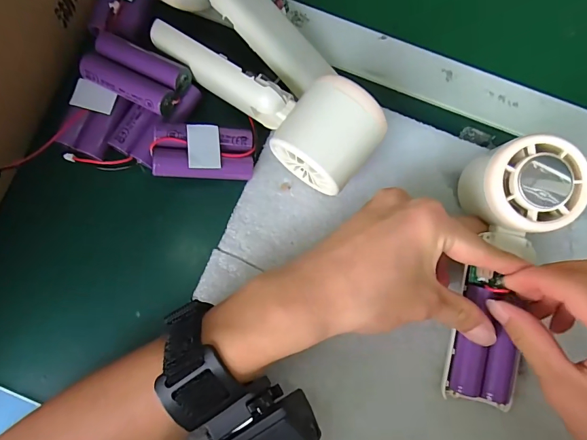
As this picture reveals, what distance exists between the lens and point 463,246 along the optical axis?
0.677 feet

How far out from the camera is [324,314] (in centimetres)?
18.6

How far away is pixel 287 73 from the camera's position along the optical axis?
0.261 m

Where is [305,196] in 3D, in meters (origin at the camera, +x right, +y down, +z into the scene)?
(0.008, -0.016, 0.266)

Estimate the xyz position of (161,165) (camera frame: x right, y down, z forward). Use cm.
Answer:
(-8.5, -3.5, 24.5)

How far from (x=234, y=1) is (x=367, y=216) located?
17.2 centimetres

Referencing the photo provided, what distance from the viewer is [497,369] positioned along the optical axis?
23.2 centimetres

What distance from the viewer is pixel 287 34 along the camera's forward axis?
26.9 cm

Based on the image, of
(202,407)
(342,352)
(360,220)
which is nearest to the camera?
(202,407)

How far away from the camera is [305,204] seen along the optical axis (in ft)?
0.869

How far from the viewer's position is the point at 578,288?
0.186 m

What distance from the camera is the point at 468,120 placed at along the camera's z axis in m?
0.291

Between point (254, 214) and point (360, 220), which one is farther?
point (254, 214)

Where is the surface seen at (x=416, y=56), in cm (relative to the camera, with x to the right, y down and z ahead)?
(9.6, -12.8, 29.8)

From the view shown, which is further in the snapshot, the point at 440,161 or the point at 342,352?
the point at 440,161

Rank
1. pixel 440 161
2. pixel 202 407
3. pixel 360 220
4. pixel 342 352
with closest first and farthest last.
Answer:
1. pixel 202 407
2. pixel 360 220
3. pixel 342 352
4. pixel 440 161

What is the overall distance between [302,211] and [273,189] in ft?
0.084

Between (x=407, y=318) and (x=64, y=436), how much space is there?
0.614 ft

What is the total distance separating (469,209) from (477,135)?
64mm

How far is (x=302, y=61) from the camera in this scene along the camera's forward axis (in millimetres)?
266

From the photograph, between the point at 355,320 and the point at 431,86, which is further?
the point at 431,86

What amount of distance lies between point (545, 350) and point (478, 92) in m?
0.192

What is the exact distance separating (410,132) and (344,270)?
0.135m
